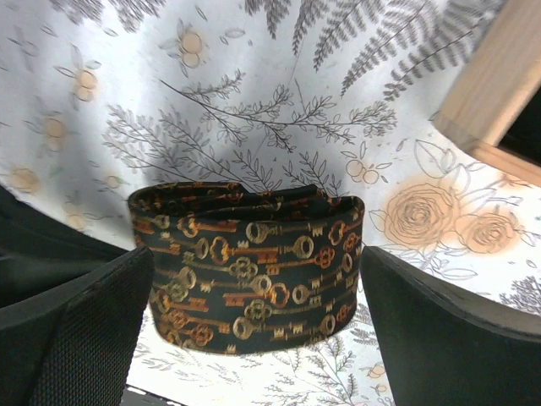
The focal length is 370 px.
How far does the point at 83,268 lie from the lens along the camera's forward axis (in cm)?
18.4

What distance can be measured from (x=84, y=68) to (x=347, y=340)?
0.769ft

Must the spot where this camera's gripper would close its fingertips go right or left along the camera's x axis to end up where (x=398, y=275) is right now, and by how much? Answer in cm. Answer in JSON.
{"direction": "right", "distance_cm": 4.4}

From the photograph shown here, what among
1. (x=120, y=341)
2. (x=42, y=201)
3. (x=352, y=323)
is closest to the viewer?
(x=120, y=341)

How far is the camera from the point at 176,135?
199mm

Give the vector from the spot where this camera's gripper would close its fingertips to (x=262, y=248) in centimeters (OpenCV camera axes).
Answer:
(0.2, -0.1, 0.3)

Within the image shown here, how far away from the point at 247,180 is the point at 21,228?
11.3 centimetres

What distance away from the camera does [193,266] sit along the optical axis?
0.516 ft

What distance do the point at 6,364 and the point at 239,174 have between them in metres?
0.155

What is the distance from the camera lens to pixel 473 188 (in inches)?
7.86

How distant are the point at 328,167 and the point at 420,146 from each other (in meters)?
0.048

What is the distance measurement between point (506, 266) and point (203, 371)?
0.224 metres

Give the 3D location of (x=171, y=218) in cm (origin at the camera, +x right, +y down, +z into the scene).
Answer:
(-4.3, 0.7, 15.5)

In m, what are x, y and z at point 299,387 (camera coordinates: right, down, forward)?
(0.022, 0.143, 0.281)

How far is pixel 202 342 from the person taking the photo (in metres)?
0.168

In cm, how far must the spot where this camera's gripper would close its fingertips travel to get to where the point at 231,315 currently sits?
3.5

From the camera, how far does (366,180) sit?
0.664 feet

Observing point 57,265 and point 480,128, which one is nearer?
point 480,128

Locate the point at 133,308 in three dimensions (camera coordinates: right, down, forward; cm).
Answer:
(-4.7, 3.6, 12.2)

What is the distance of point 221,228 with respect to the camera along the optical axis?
0.151 meters

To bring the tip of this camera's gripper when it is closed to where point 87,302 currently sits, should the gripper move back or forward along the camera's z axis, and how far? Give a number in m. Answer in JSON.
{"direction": "back", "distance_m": 0.058}

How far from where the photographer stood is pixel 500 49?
0.492 feet

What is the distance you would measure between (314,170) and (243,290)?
8.0 cm

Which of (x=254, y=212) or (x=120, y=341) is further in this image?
(x=254, y=212)

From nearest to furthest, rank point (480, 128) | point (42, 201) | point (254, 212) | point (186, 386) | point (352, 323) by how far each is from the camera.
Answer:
point (480, 128) < point (254, 212) < point (42, 201) < point (352, 323) < point (186, 386)

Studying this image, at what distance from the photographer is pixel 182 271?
6.30 inches

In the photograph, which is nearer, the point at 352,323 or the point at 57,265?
the point at 57,265
